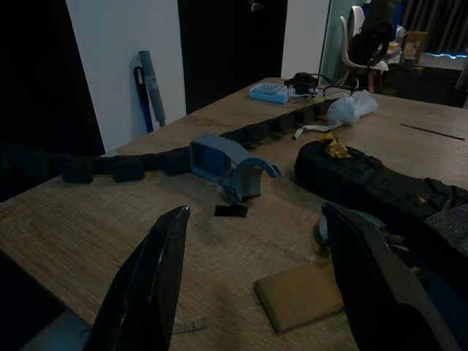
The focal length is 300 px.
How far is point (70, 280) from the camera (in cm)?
23.7
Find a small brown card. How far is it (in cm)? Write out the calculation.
Location: (300, 296)
Opposite edges: (290, 269), (308, 323)
Apparent size = √((308 - 290)² + (323 - 269)²) = 57 px
Real size ≈ 4.4 cm
Depth = focal length · real size / apparent size = 300 · 4.4 / 57 = 23.2 cm
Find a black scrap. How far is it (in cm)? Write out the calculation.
Location: (230, 210)
Opposite edges: (215, 210), (247, 211)
Apparent size = √((247 - 215)² + (211 - 210)²) = 32 px
Real size ≈ 3.3 cm
Depth = focal length · real size / apparent size = 300 · 3.3 / 32 = 30.9 cm
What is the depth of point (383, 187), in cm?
30.2
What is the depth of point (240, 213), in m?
0.309
